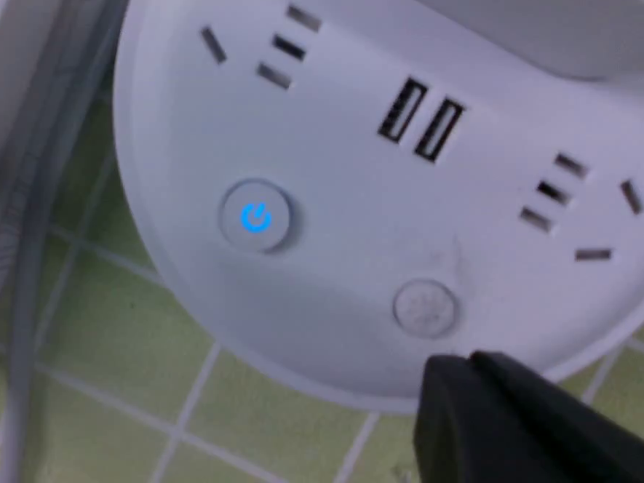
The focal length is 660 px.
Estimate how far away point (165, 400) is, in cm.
19.0
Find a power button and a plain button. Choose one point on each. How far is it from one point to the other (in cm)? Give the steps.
Power button: pixel (255, 217), depth ≈ 14.3 cm
Plain button: pixel (424, 309), depth ≈ 14.4 cm
Gap across the image ≈ 4.2 cm
Depth gap = 14.4 − 14.3 = 0.1 cm
Total distance = √(gap across the image² + depth gap²) = √(4.2² + 0.1²) = 4.2 cm
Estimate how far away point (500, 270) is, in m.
0.143
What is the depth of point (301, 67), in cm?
13.8
